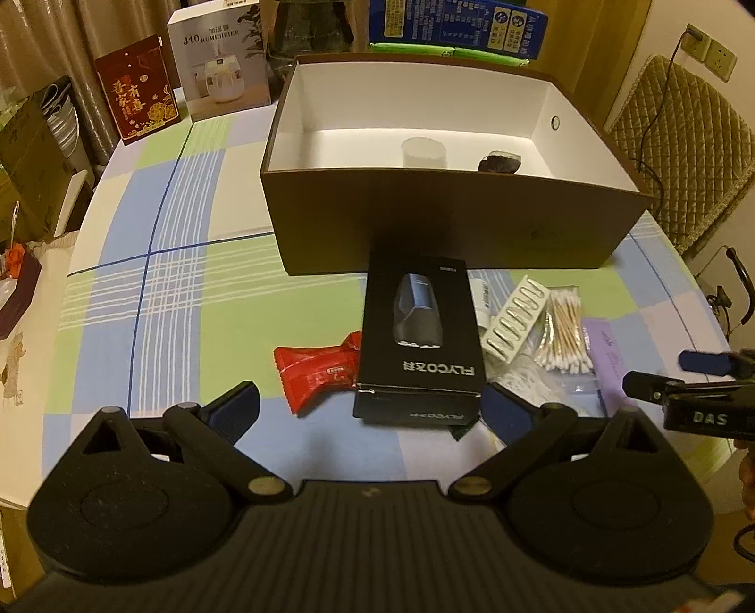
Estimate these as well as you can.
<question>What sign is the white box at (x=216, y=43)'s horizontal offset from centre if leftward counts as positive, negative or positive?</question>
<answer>Positive.</answer>
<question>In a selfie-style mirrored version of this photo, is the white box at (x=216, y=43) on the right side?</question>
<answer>Yes.</answer>
